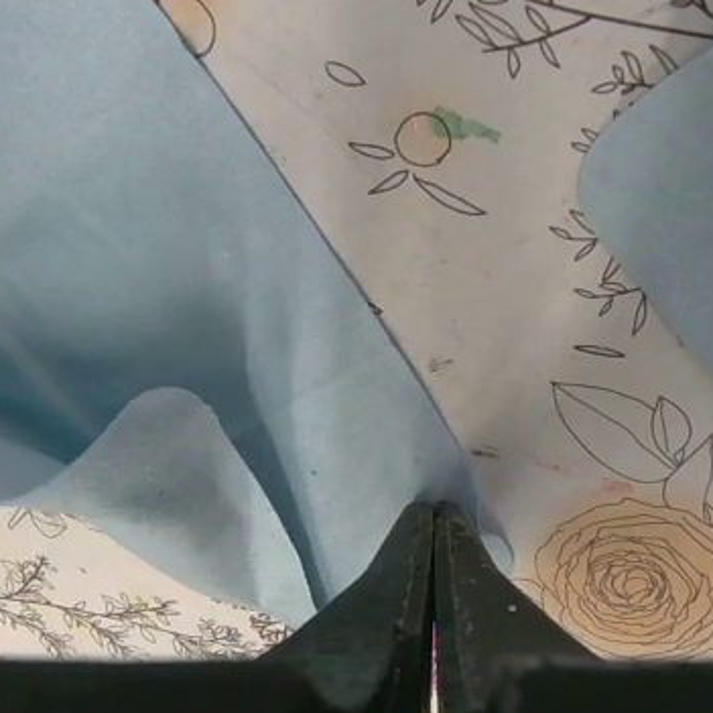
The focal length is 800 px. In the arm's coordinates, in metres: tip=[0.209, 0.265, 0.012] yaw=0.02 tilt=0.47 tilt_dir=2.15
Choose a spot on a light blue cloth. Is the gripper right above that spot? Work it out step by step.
Light blue cloth: at (104, 323)
Spot straight below the gripper: (436, 517)
Error right in the picture ≈ -0.061 m
Error up in the picture ≈ 0.035 m
Picture right, in the arm's axes = (cos(yaw), sin(yaw)) = (cos(0.02), sin(0.02)) = (1.000, 0.020)
Picture up, in the arm's axes = (-sin(yaw), cos(yaw)) = (-0.020, 1.000)
Move = error right × picture right + error up × picture up = -0.061 × (1.000, 0.020) + 0.035 × (-0.020, 1.000) = (-0.062, 0.034) m
New position = tip + move = (0.209, 0.265) + (-0.062, 0.034) = (0.147, 0.299) m
Distance to move = √((-0.062)² + 0.034²) = 0.071 m
Lined up (within 0.02 m)? 0.071 ≥ 0.02, so no
